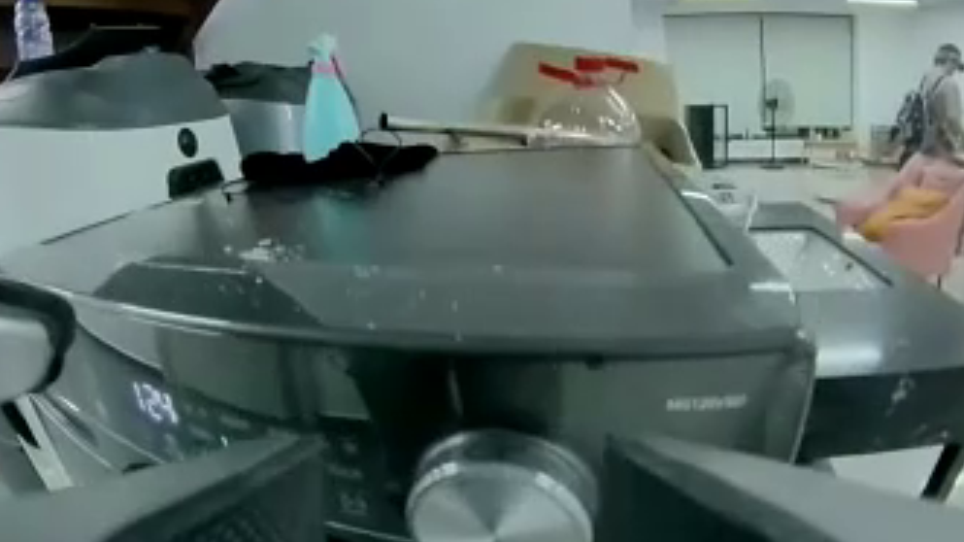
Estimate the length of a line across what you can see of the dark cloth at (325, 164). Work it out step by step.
True size ≈ 26.4 cm
Opposite edges: (243, 173), (434, 154)
Size in the image = √((434 − 243)² + (173 − 154)²) = 192 px
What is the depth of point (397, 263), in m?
0.213
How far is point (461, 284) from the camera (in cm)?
18.3
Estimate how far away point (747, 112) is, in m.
5.689
